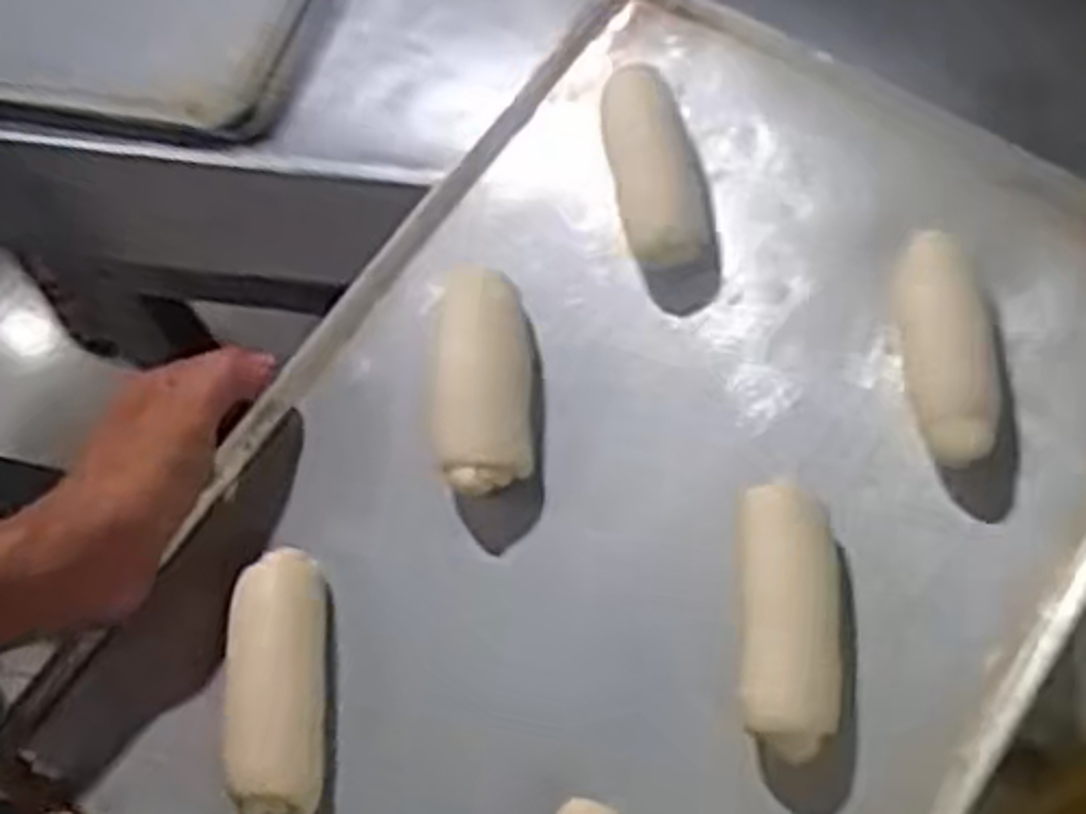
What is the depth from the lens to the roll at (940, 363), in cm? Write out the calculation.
Edges: (928, 229), (965, 469)
True size parallel to the image plane: about 9.8 cm
Apparent size = sqrt((965 - 928)^2 + (469 - 229)^2) = 243 px
Focal length: about 1310 px
Depth = focal length * true size / apparent size = 1310 * 9.8 / 243 = 52.8 cm
